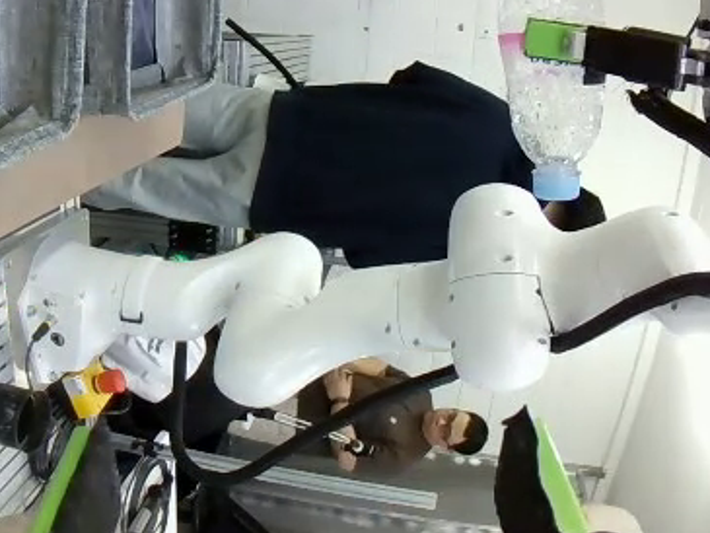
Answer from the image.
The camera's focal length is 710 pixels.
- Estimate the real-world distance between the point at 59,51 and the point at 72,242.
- Roughly 43.6 cm
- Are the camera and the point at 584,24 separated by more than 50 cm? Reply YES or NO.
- NO
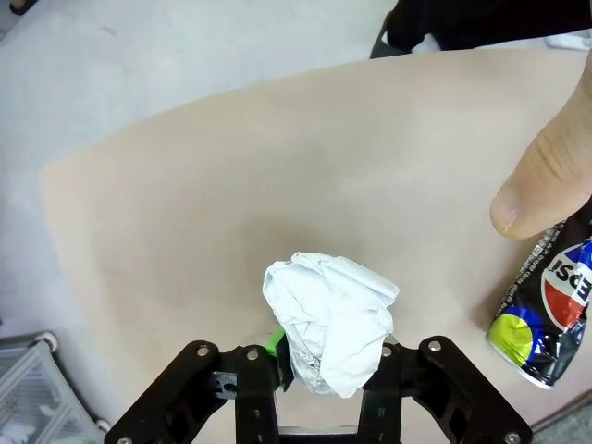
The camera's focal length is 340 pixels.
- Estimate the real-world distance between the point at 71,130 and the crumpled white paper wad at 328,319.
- Roughly 124.1 cm
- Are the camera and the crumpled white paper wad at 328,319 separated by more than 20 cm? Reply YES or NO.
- NO
